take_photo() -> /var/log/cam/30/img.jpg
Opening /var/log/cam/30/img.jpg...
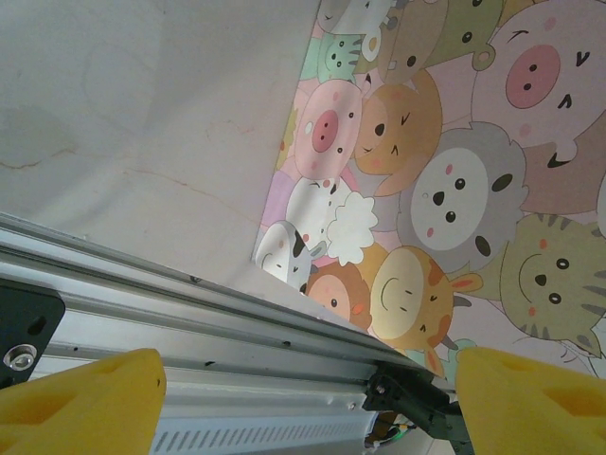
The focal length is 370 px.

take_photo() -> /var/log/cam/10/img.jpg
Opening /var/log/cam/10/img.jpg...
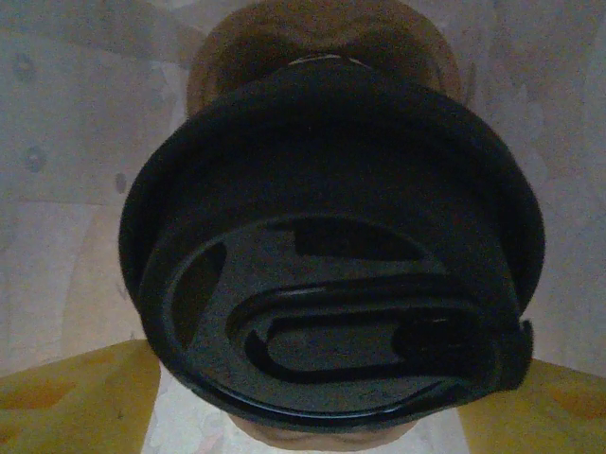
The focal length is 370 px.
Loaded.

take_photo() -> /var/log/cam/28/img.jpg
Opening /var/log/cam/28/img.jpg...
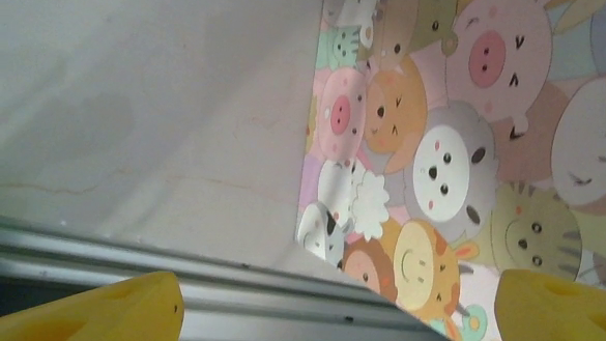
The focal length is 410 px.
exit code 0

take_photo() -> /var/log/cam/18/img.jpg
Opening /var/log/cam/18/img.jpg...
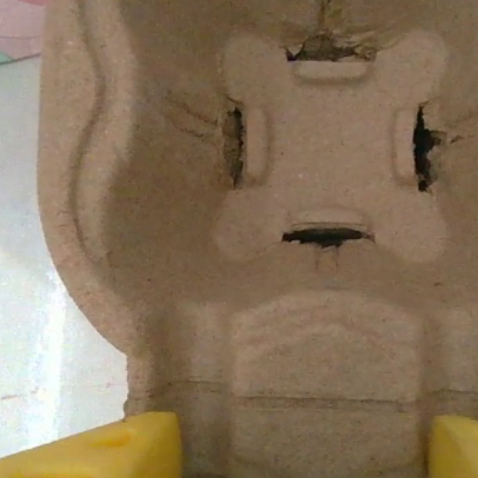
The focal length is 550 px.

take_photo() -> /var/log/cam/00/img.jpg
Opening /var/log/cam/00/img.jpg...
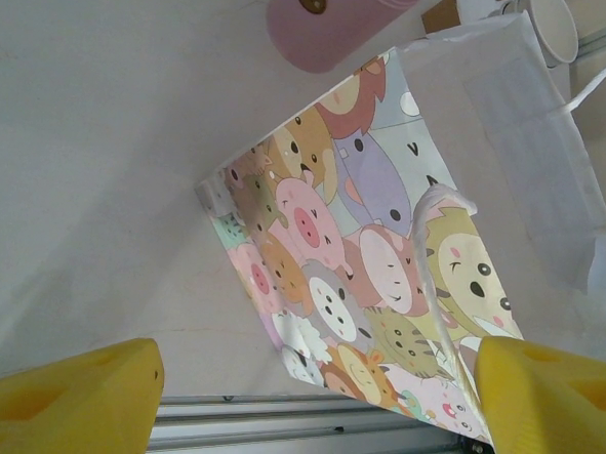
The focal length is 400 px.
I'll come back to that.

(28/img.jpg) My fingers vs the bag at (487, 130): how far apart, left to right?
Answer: Roughly 7.1 centimeters to the right.
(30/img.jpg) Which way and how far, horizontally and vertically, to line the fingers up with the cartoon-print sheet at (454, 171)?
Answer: That's 7.1 centimeters to the right and 1.8 centimeters up.
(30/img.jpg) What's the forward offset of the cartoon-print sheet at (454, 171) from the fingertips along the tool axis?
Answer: Approximately 10.5 centimeters.
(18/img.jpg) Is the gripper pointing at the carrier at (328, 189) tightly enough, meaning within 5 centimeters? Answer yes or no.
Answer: yes
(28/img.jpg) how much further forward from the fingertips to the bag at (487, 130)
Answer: Around 10.6 centimeters forward.
